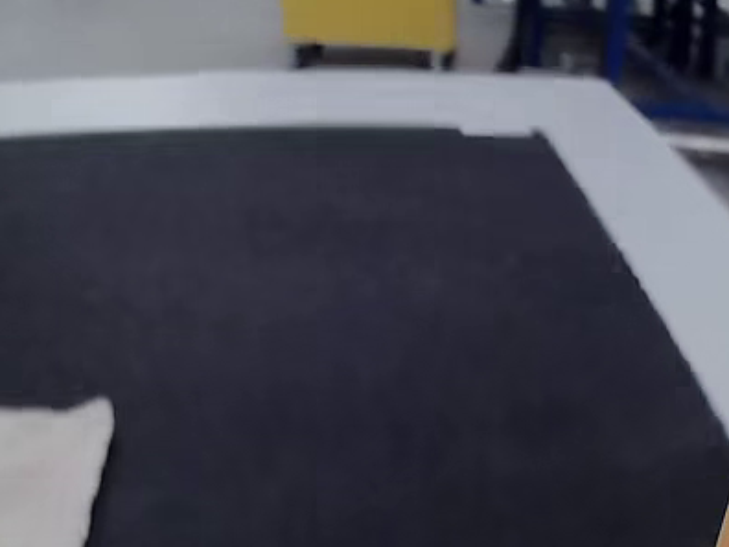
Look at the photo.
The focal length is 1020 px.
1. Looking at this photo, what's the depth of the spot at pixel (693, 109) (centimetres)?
333.3
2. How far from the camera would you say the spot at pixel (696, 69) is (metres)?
4.189
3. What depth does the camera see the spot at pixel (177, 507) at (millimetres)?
422
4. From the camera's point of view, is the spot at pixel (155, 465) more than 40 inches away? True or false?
False
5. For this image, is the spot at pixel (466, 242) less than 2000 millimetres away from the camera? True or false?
True
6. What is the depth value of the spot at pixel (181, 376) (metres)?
0.520
